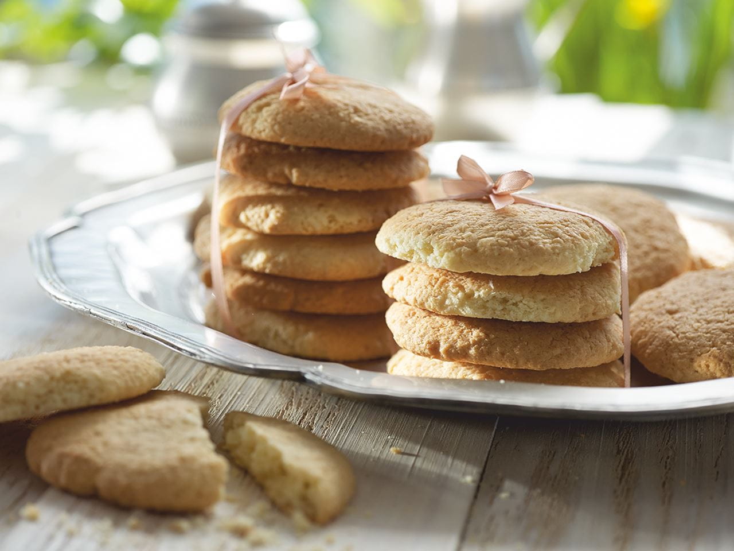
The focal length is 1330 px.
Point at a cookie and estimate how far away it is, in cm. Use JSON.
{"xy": [497, 238], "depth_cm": 40.9}
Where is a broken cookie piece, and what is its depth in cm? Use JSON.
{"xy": [291, 464], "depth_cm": 38.0}
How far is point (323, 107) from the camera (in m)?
0.462
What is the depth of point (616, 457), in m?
0.406
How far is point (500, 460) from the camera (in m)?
0.405
